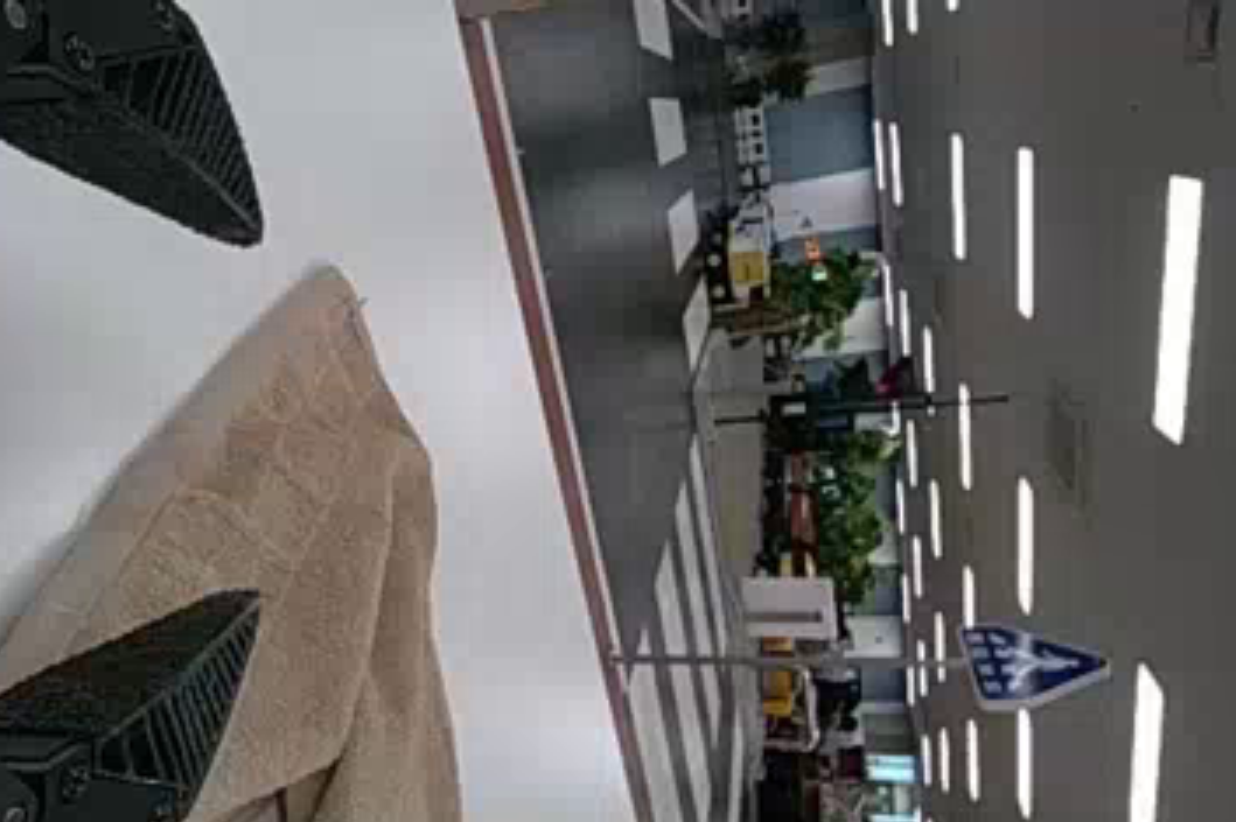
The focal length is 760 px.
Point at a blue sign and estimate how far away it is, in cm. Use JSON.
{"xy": [1027, 669], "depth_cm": 292.5}
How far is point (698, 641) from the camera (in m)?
5.817
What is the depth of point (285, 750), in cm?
26.0
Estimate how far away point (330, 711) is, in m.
0.280
